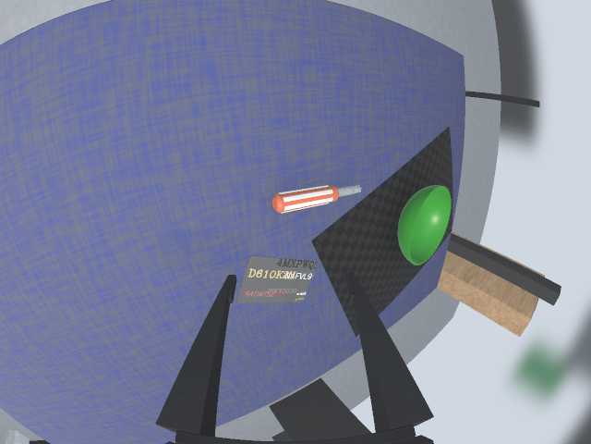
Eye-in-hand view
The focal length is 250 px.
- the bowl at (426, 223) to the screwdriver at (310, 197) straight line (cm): 25
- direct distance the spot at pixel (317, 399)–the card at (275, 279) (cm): 250
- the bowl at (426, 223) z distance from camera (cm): 37
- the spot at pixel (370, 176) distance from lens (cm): 28
